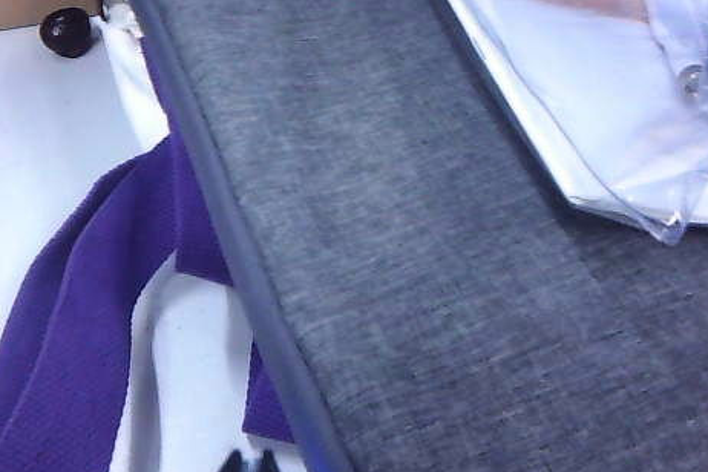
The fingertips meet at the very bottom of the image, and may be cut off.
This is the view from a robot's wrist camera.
How far laterally do the gripper fingers have to travel to be aligned with the small black ball near column 66, row 29 (centimeters)? Left: 14.5 cm.
Range to the small black ball near column 66, row 29 (centimeters)? 41.3 cm.
